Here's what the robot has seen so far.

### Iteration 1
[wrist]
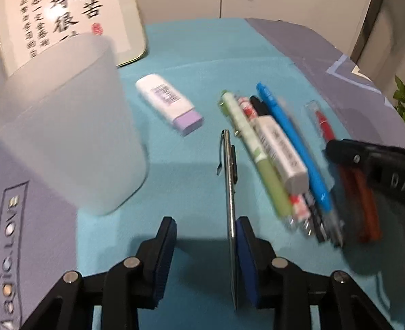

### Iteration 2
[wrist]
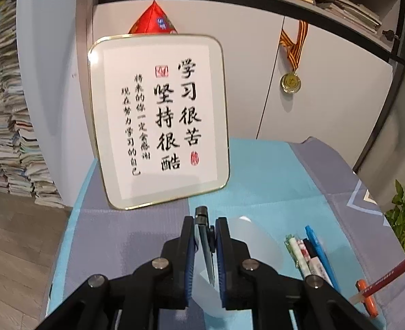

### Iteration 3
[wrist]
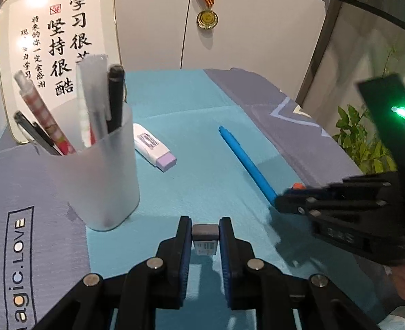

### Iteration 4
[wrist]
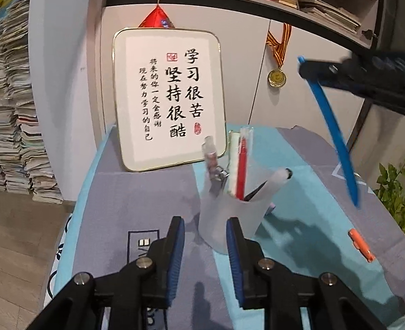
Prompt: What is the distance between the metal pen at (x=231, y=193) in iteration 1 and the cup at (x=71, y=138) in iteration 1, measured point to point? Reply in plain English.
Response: The direct distance between the metal pen at (x=231, y=193) in iteration 1 and the cup at (x=71, y=138) in iteration 1 works out to 9.9 cm.

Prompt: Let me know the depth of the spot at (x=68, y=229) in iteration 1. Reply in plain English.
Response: The photo places the spot at (x=68, y=229) in iteration 1 at a depth of 12.3 cm.

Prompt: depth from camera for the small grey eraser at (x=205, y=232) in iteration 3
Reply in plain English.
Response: The small grey eraser at (x=205, y=232) in iteration 3 lies at roughly 11.7 cm from the camera.

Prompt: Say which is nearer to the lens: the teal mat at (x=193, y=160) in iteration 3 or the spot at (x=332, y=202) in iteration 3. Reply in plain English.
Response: Of the teal mat at (x=193, y=160) in iteration 3 and the spot at (x=332, y=202) in iteration 3, the lower depth value goes to the spot at (x=332, y=202) in iteration 3.

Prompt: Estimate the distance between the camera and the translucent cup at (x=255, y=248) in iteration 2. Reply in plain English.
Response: Measured from the camera, the translucent cup at (x=255, y=248) in iteration 2 is 17.2 cm away.

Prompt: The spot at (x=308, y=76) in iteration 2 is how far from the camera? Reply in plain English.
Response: Measured from the camera, the spot at (x=308, y=76) in iteration 2 is 54.5 cm away.

